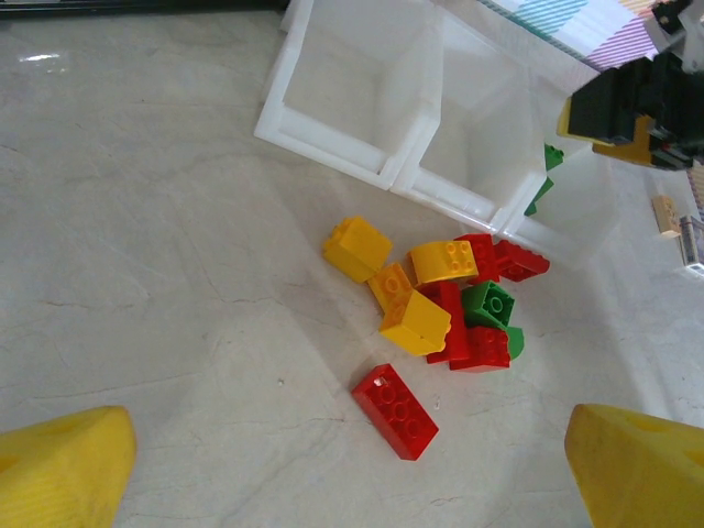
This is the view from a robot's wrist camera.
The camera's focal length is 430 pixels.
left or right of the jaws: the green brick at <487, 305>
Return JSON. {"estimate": "right"}
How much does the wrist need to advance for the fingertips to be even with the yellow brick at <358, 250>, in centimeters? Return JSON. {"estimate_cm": 23.1}
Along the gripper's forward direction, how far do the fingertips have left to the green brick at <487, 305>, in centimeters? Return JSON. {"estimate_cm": 24.6}
